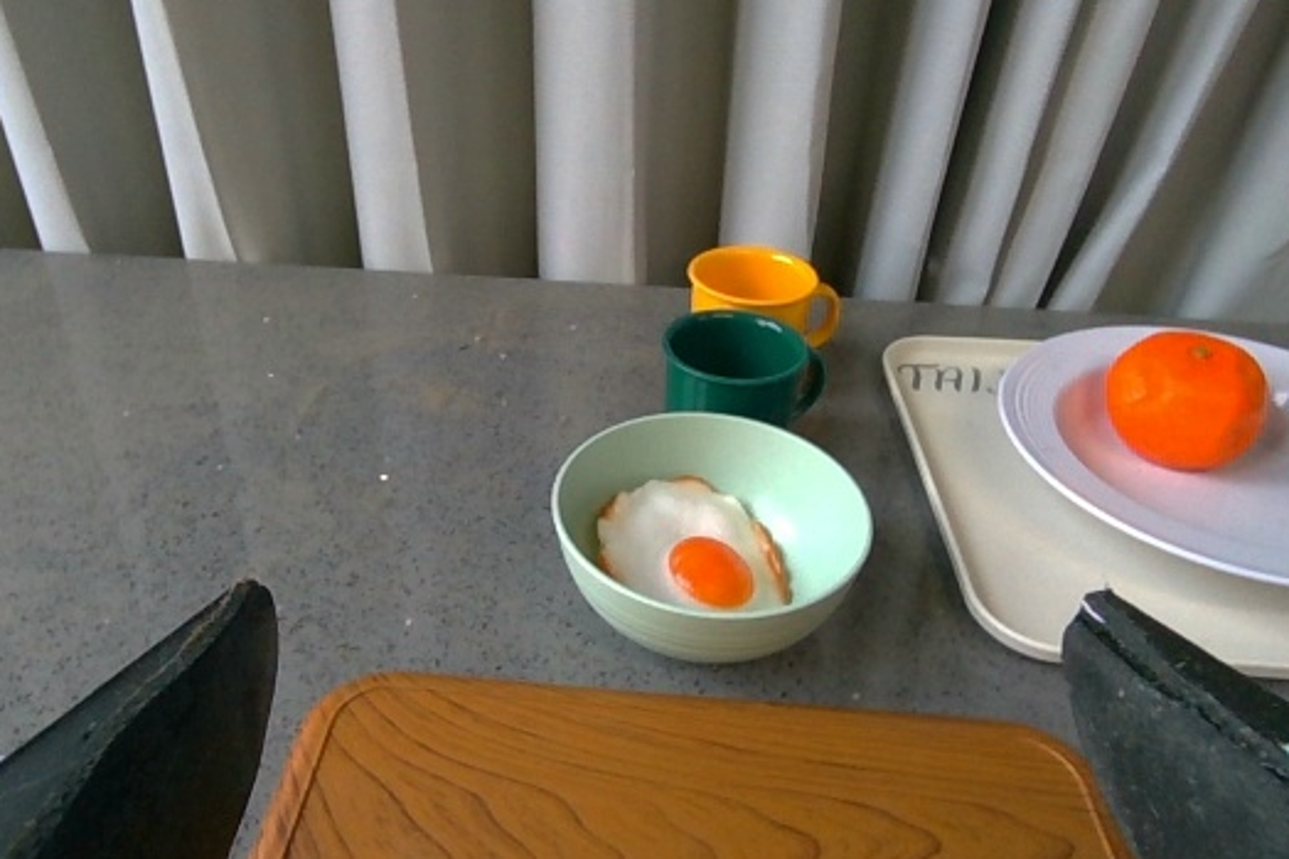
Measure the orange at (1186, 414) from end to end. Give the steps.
True span ≈ 7.2 cm
Opposite edges: (1186, 331), (1186, 468)
Span in the image = 468 - 331 = 137 px
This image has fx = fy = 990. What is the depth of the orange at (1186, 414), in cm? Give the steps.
Distance from the camera = focal length × true span / span in the image = 990 × 7.2 / 137 = 52.0 cm
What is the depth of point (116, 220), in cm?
74.7
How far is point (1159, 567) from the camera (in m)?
0.462
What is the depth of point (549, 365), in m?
0.614
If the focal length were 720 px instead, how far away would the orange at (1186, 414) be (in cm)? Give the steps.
Distance from the camera = focal length × true span / span in the image = 720 × 7.2 / 137 = 37.8 cm
